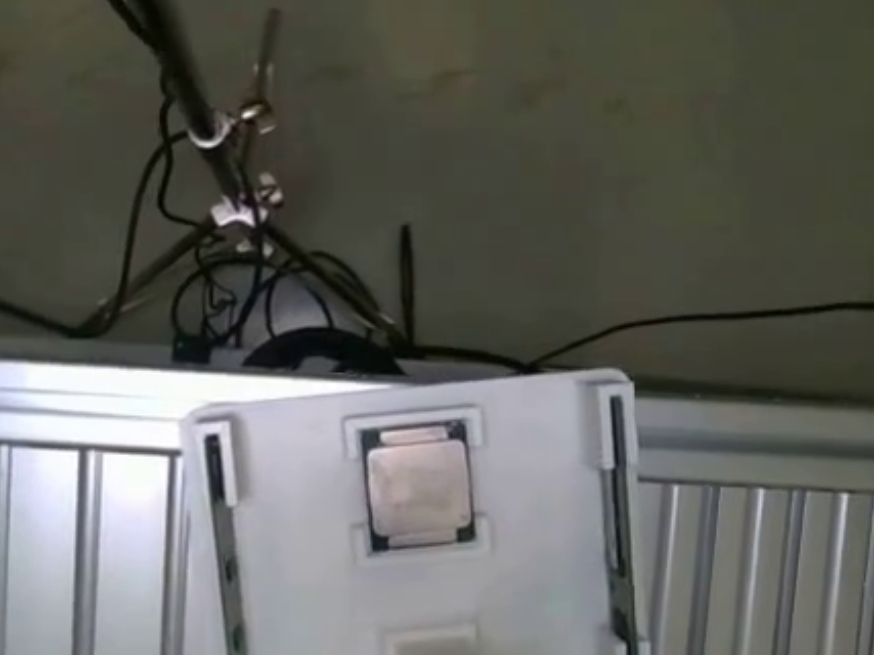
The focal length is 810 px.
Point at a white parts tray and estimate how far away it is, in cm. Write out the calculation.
Position in the image: (512, 623)
Edges: (190, 599), (631, 571)
Span in the image = √((631 - 190)² + (599 - 571)²) = 442 px
Physical span ≈ 19.1 cm
Distance from the camera = focal length × physical span / span in the image = 810 × 19.1 / 442 = 35.0 cm
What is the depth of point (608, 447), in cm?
33.0
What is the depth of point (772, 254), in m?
1.232
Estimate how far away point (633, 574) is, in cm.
33.4
